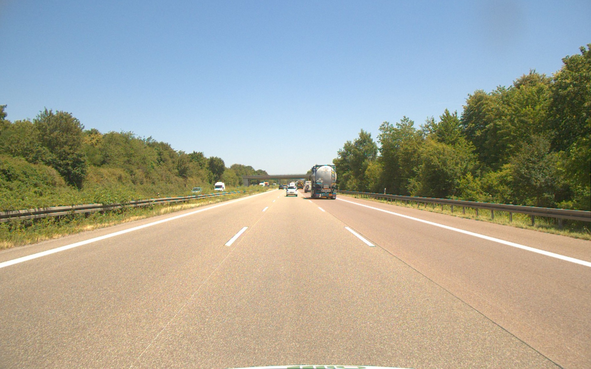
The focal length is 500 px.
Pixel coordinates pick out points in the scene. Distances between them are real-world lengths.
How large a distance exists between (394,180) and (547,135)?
27.2 m

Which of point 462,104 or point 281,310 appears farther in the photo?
point 462,104

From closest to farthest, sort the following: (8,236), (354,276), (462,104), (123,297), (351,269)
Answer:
(123,297) < (354,276) < (351,269) < (8,236) < (462,104)

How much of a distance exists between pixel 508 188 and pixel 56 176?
55.4 metres

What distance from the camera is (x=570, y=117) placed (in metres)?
36.9

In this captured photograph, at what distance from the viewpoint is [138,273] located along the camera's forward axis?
873 cm

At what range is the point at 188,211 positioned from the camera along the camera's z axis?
29.9 meters

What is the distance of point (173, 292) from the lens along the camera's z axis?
712 cm

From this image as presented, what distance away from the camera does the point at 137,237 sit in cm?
1459

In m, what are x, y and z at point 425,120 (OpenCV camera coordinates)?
(13.99, -6.49, 55.63)

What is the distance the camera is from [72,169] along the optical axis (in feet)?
231

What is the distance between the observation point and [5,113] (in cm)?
5446

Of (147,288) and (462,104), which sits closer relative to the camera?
(147,288)

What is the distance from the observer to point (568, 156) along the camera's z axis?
19486mm

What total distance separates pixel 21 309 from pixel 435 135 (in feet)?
174

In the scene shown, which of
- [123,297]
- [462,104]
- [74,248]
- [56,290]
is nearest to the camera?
[123,297]

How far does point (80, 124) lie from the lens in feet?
238

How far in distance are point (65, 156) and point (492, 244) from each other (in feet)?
226

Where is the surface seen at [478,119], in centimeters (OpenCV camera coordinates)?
(2210, -733, 6161)

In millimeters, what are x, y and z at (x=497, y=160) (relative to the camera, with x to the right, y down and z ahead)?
(17912, -1838, 45146)

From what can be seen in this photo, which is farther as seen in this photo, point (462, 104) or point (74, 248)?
point (462, 104)

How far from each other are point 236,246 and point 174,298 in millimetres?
5828

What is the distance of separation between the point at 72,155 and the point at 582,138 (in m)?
68.4
